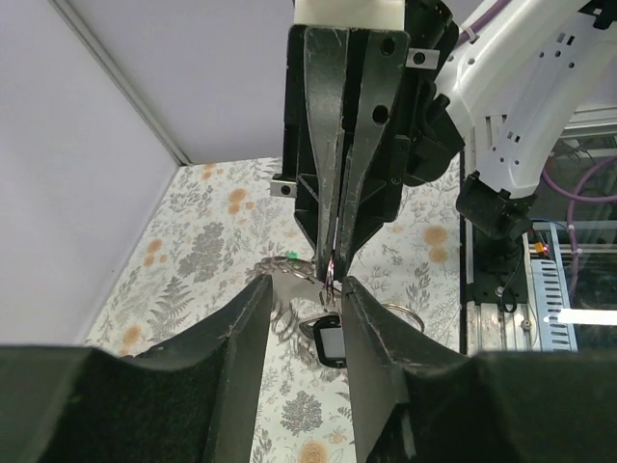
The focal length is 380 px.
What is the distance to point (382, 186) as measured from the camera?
0.683 feet

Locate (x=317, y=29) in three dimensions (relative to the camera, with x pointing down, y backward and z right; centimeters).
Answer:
(-9.8, -17.5, 0.3)

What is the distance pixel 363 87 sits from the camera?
17.5cm

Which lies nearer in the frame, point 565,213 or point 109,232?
point 565,213

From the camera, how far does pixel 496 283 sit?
54.3 centimetres

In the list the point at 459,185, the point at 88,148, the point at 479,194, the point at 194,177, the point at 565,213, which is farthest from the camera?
the point at 194,177

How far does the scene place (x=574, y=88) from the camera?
377 mm

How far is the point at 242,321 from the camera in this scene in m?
0.10

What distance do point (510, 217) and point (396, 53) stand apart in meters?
0.37

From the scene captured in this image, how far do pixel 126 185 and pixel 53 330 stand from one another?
0.35 meters

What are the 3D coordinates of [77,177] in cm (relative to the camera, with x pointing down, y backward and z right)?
(-12.4, -77.0, -48.3)

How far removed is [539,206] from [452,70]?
39.7 cm

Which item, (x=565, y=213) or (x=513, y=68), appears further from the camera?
(x=565, y=213)

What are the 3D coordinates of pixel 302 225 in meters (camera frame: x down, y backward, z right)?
(-0.006, -0.206, -0.005)

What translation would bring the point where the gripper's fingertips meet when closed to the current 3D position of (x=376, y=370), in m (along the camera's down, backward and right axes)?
(0.008, 0.076, 0.017)

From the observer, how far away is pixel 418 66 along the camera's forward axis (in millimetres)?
195

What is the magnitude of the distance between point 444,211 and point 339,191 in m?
0.54

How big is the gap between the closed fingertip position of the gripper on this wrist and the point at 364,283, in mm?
488

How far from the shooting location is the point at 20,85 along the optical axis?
0.67 m

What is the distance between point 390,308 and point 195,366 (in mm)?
546

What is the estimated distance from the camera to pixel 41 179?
70.2 centimetres

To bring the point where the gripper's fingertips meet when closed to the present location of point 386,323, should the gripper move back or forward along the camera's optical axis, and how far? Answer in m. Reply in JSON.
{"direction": "back", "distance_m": 0.053}

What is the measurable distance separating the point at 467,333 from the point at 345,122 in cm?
44.6

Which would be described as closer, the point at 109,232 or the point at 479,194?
the point at 479,194

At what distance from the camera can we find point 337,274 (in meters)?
0.15

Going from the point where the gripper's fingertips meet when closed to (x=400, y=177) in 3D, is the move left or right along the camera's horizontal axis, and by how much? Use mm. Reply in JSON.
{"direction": "right", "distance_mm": 55}

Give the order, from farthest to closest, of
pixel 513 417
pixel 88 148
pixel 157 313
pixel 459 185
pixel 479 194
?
pixel 88 148 → pixel 157 313 → pixel 459 185 → pixel 479 194 → pixel 513 417
